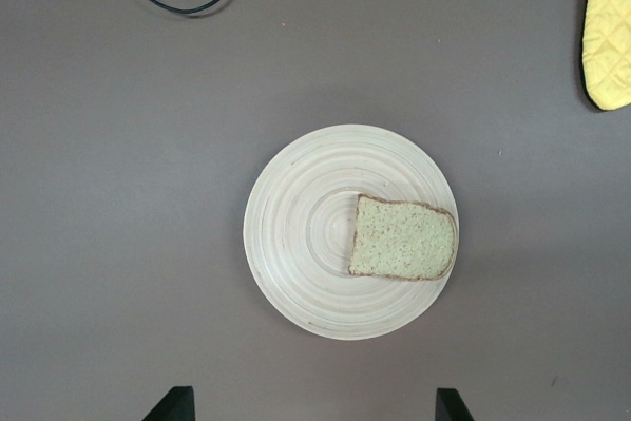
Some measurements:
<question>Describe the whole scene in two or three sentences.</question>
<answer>A slice of bread lies on the right side of a round, cream-coloured plate on a plain grey surface. Part of a yellow quilted item is visible in the top right corner, and a piece of dark cable shows at the top edge. Two dark gripper tips poke in from the bottom of the view.</answer>
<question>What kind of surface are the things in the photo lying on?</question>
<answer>A plain, smooth grey surface</answer>
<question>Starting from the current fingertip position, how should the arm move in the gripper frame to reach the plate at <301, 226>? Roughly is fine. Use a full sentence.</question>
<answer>To bring the fingertips to the plate at <301, 226>, the gripper must move 5cm to the left, 7cm up and 43cm forward.</answer>
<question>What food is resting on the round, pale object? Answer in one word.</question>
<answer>Bread</answer>
